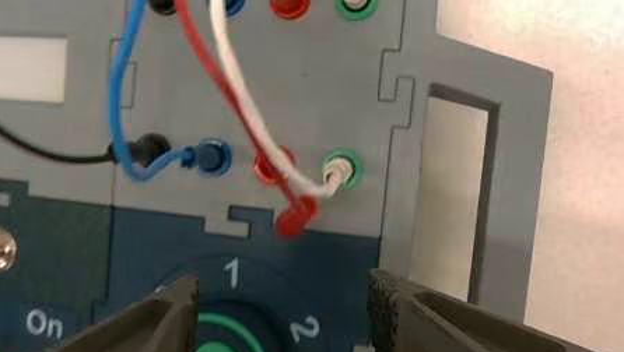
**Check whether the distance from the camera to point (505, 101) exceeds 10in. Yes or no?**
no

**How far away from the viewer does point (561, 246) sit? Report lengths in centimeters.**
roughly 27.5cm

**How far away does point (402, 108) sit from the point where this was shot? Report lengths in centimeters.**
roughly 19.9cm

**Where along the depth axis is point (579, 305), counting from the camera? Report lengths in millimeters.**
roughly 274mm

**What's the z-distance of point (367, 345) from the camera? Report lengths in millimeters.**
roughly 203mm

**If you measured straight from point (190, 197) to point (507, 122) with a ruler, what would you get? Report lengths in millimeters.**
roughly 109mm

